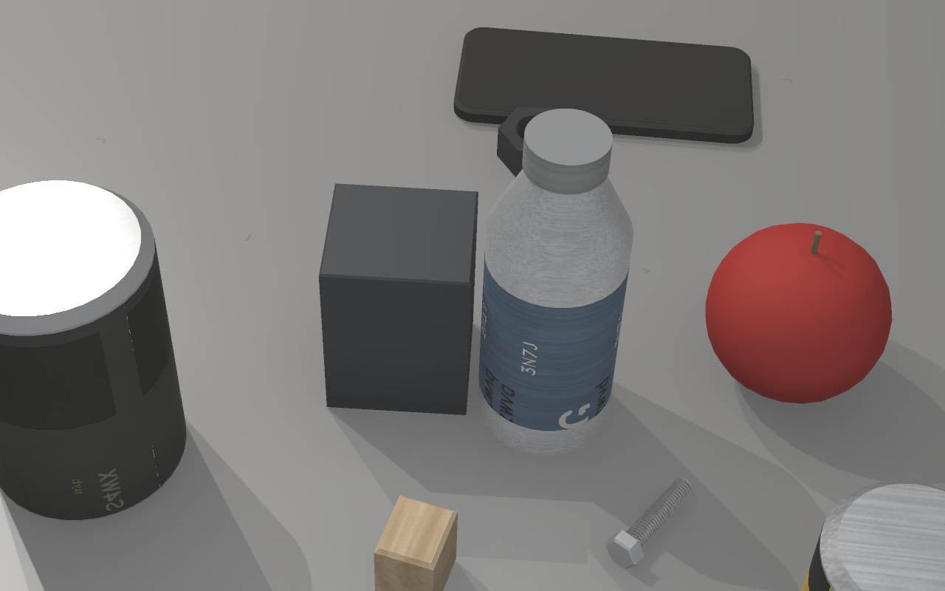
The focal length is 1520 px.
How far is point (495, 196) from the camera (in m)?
0.699
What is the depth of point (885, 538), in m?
0.407
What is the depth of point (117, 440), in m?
0.537
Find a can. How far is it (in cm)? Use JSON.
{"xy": [83, 354], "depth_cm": 50.2}
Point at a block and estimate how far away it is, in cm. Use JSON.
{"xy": [399, 298], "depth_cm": 56.0}
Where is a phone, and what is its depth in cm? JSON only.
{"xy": [609, 83], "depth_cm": 74.7}
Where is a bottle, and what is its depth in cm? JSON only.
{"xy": [554, 289], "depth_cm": 52.8}
